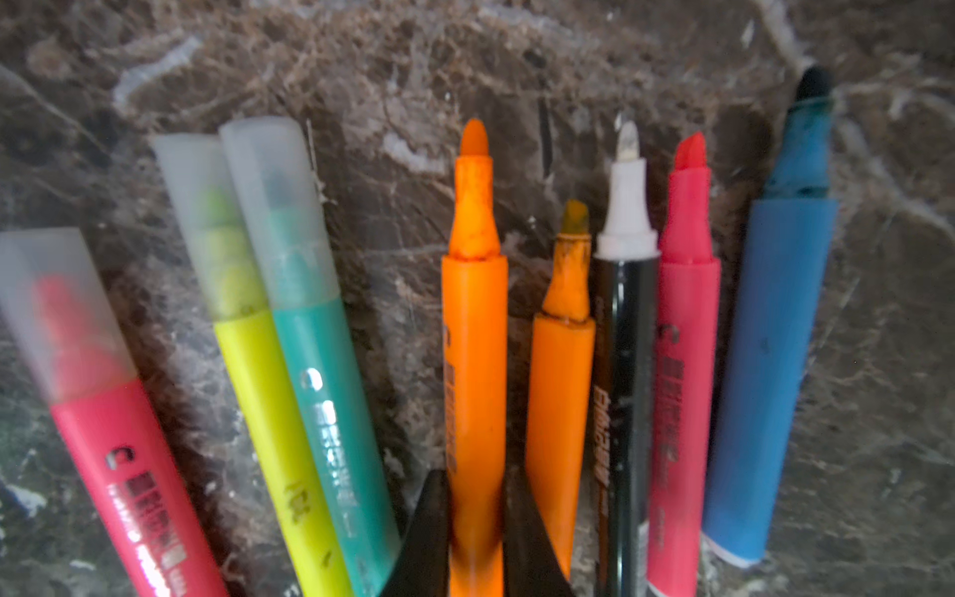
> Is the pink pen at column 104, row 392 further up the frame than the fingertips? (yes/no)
Yes
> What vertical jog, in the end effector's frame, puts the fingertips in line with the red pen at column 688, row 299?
Up by 5.3 cm
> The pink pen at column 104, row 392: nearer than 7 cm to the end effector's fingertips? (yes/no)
No
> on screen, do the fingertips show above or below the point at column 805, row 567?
Above
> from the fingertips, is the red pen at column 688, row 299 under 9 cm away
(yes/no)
Yes
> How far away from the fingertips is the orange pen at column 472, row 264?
Approx. 6.3 cm
